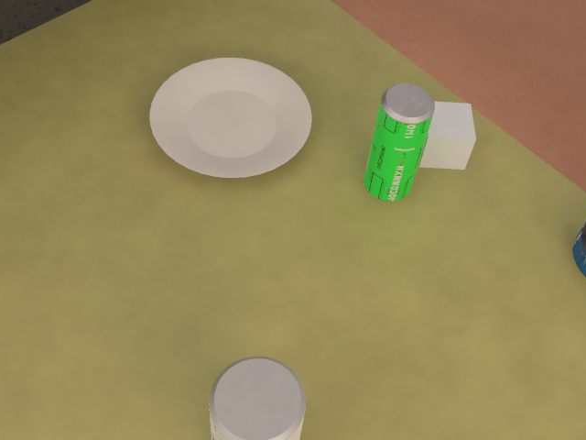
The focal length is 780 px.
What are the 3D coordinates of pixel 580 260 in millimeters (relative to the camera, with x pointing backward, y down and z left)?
(-802, 42, -299)

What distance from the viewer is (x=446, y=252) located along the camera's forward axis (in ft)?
2.676

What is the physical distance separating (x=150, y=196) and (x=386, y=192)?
9.86 inches

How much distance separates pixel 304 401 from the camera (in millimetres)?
601

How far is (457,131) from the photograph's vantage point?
0.843 m

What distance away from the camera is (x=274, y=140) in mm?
881

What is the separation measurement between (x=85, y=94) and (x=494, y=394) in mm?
558

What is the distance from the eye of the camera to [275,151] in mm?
865

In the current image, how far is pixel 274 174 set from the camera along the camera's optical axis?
0.861 meters

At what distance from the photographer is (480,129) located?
3.011 ft

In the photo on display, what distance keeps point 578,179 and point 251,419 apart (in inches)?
56.06

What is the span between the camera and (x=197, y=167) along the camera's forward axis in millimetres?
839

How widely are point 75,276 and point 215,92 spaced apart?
279 mm

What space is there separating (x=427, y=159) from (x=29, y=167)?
431 millimetres

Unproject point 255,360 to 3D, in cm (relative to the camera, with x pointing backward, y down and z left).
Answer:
(-61.5, 11.0, 3.0)

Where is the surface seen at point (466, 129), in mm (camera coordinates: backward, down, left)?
(-845, -98, -189)

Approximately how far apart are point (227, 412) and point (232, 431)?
0.015 meters

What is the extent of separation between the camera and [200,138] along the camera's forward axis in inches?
34.59
